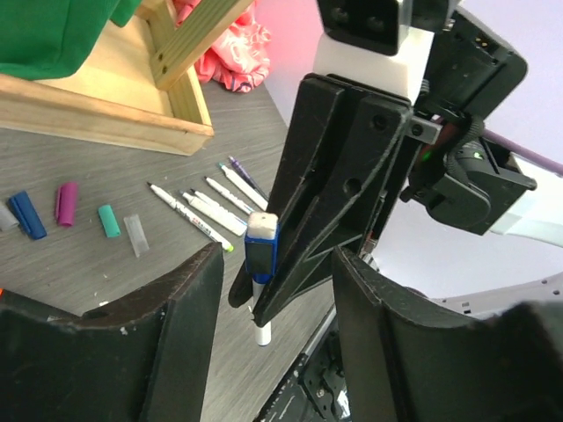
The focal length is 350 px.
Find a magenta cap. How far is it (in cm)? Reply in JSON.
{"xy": [67, 195], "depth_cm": 30.8}
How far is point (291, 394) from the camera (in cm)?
43.5
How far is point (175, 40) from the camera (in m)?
0.434
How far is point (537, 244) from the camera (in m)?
0.633
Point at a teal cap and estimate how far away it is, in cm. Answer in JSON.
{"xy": [108, 219], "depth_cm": 33.1}
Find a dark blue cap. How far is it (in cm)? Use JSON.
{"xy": [20, 202], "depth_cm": 27.6}
